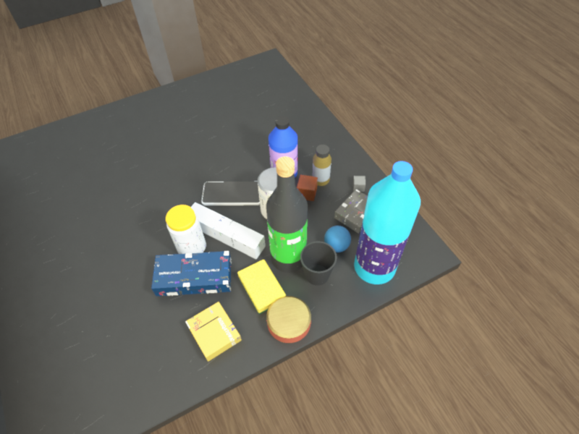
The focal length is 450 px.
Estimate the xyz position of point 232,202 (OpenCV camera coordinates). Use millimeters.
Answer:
(-132, -33, 1048)

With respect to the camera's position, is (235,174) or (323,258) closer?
(323,258)

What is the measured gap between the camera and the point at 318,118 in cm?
121.7

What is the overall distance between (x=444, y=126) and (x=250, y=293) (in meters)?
1.87

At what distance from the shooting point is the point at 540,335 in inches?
68.37

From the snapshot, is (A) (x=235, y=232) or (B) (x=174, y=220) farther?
(A) (x=235, y=232)

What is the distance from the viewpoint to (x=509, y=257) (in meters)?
1.94

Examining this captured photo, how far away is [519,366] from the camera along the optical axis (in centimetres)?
167.1

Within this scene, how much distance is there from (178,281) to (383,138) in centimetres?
171.5

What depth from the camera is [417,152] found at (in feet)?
7.54

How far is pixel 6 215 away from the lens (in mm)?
1048

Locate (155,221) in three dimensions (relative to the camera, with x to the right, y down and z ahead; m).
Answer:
(-0.308, 0.011, 1.031)

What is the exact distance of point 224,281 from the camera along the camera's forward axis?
899mm

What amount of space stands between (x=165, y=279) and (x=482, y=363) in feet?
4.30

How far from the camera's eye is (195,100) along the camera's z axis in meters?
1.27

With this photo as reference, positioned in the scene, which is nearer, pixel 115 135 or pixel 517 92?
pixel 115 135

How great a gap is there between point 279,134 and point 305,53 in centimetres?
199.1
